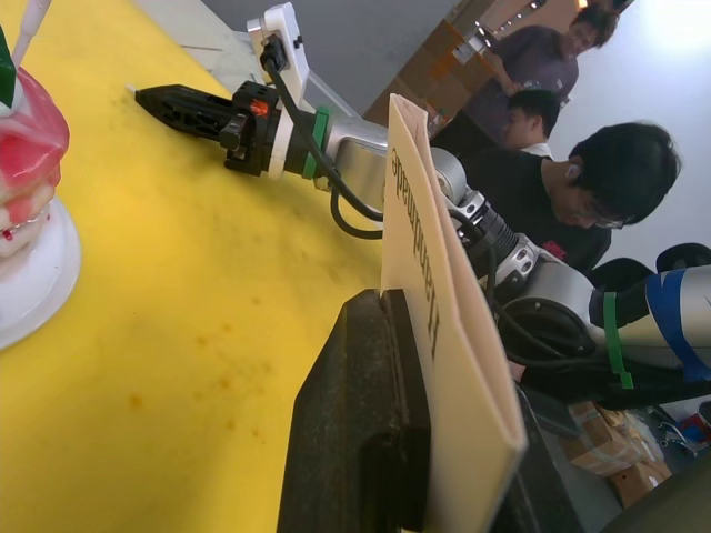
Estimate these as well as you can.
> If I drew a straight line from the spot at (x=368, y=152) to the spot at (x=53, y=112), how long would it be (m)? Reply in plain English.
Taking depth into account, the spot at (x=368, y=152) and the spot at (x=53, y=112) are 0.211m apart.
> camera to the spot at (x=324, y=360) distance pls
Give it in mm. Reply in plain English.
From the lens, the spot at (x=324, y=360) is about 69mm away.
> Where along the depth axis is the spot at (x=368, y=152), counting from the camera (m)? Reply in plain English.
The estimated depth of the spot at (x=368, y=152) from the camera is 0.327m.
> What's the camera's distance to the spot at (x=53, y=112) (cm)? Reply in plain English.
The estimated depth of the spot at (x=53, y=112) from the camera is 15.4cm.
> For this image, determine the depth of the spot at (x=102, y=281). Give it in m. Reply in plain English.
The spot at (x=102, y=281) sits 0.199m from the camera.
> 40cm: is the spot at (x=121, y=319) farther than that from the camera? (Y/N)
N.
